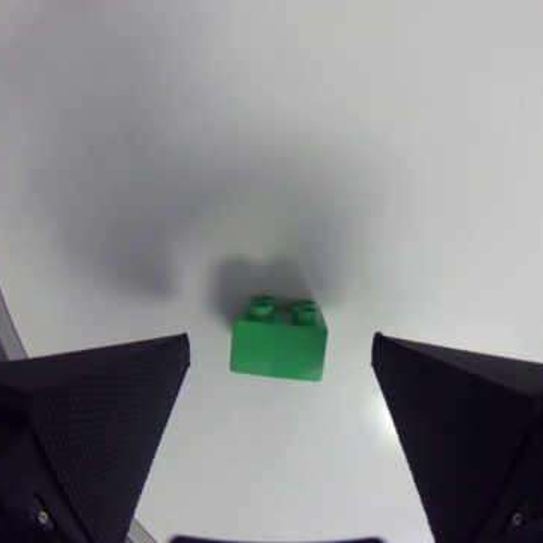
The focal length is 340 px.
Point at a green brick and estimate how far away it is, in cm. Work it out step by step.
Position in the image: (279, 332)
Opposite edges: (233, 332), (325, 342)
Apparent size = √((325 − 233)² + (342 − 332)²) = 93 px
Actual size ≈ 3.0 cm
Depth = focal length × actual size ÷ apparent size = 340 × 3.0 ÷ 93 = 11.0 cm
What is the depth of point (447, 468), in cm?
6.1
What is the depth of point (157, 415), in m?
0.081
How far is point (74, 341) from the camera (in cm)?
14.7
